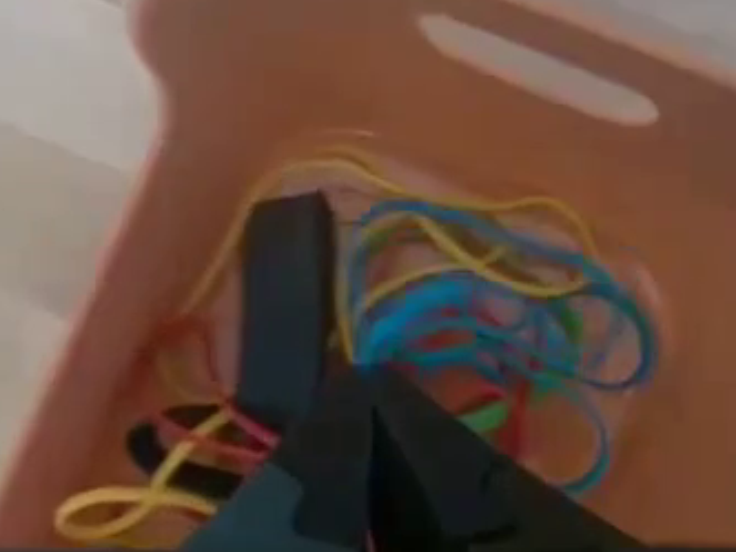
Tell me the distance from the viewpoint to the surface at (x=406, y=320). Use a full sentence. Relative to the camera, the surface at (x=406, y=320) sits at a depth of 18.1 centimetres.
The surface at (x=5, y=162) is less than 30 centimetres from camera, true? Write 1 for yes and 0 for no. 1
In terms of distance from the camera, does the surface at (x=176, y=222) exceed the surface at (x=477, y=36)? Write 1 for yes and 0 for no. 1
How far does the camera sit from the surface at (x=105, y=311)? Use a full sentence. The depth of the surface at (x=105, y=311) is 16.3 centimetres.
Could you estimate how far the surface at (x=269, y=242) is from the camera? Use a full sentence. The distance between the lens and the surface at (x=269, y=242) is 18.4 centimetres.
